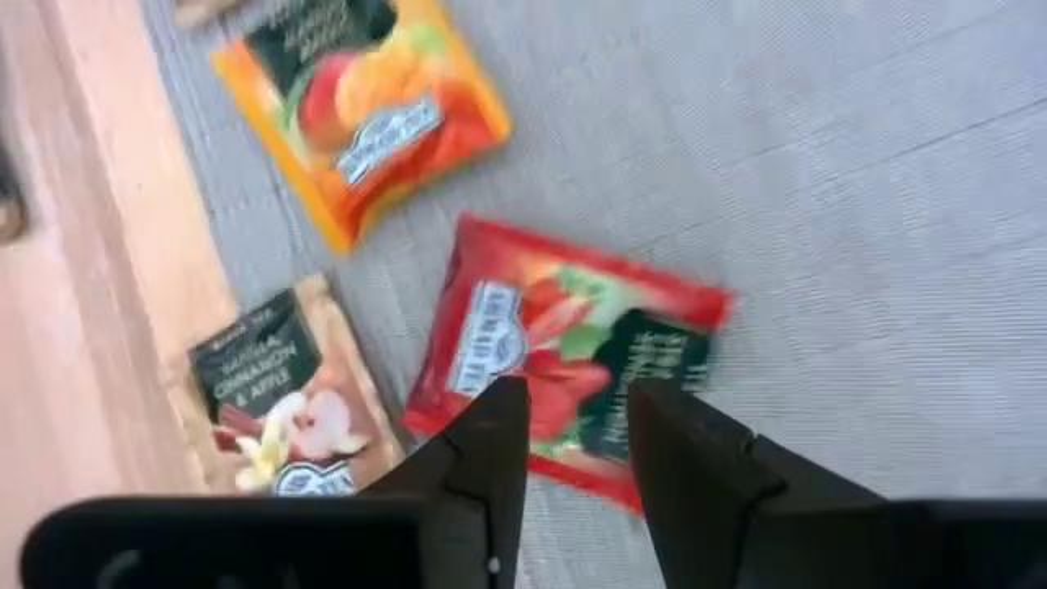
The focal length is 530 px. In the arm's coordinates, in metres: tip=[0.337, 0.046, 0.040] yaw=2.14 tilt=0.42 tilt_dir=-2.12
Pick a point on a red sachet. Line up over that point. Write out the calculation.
Red sachet: at (565, 350)
Spot straight below the gripper: (591, 367)
Gap right in the picture ~ -0.007 m
Gap up in the picture ~ 0.004 m
Picture right, in the arm's axes = (cos(yaw), sin(yaw)) = (cos(2.14), sin(2.14)) = (-0.539, 0.842)
Picture up, in the arm's axes = (-sin(yaw), cos(yaw)) = (-0.842, -0.539)
Move = gap right * picture right + gap up * picture up = -0.007 * (-0.539, 0.842) + 0.004 * (-0.842, -0.539) = (0.000, -0.008) m
Goal = tip + move = (0.337, 0.046) + (0.000, -0.008) = (0.337, 0.038) m
Length of the move = sqrt(0.000**2 + (-0.008)**2) = 0.008 m
Lined up before the move (within 0.02 m)? 0.008 < 0.02, so yes
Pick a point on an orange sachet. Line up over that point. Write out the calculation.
Orange sachet: at (363, 115)
Spot straight below the gripper: (591, 367)
Gap right in the picture ~ -0.067 m
Gap up in the picture ~ 0.072 m
Picture right, in the arm's axes = (cos(yaw), sin(yaw)) = (cos(2.14), sin(2.14)) = (-0.539, 0.842)
Picture up, in the arm's axes = (-sin(yaw), cos(yaw)) = (-0.842, -0.539)
Move = gap right * picture right + gap up * picture up = -0.067 * (-0.539, 0.842) + 0.072 * (-0.842, -0.539) = (-0.025, -0.095) m
Goal = tip + move = (0.337, 0.046) + (-0.025, -0.095) = (0.312, -0.049) m
Length of the move = sqrt((-0.025)**2 + (-0.095)**2) = 0.098 m
Lined up before the move (within 0.02 m)? 0.098 >= 0.02, so no
